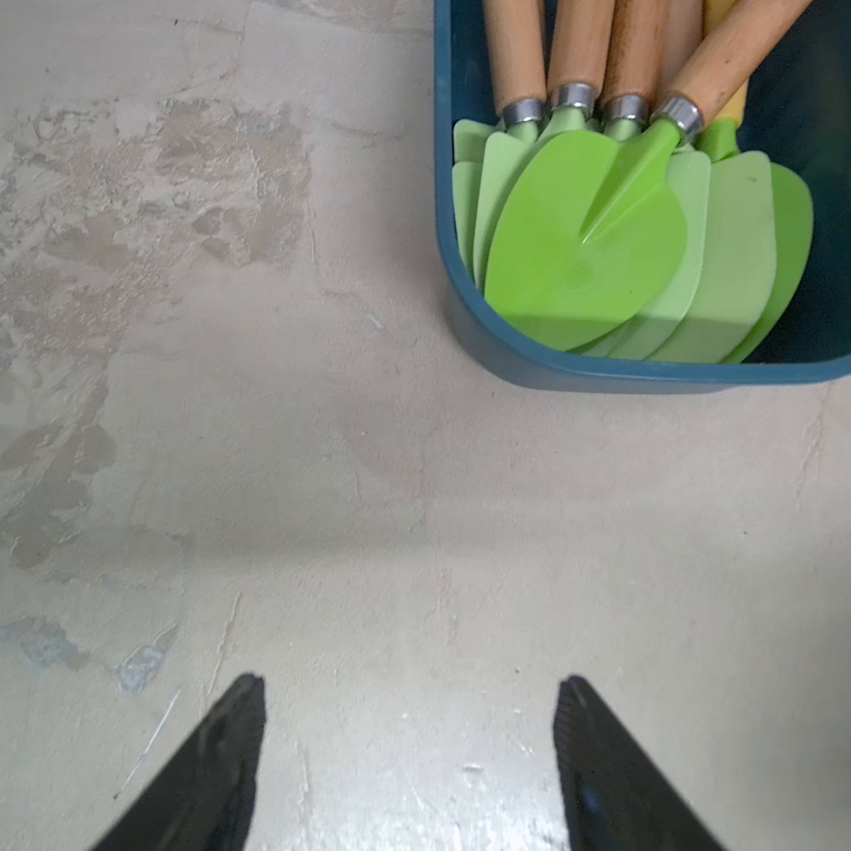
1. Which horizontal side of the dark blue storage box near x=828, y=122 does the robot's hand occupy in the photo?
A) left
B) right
A
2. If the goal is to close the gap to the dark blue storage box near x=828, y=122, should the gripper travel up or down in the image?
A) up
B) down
A
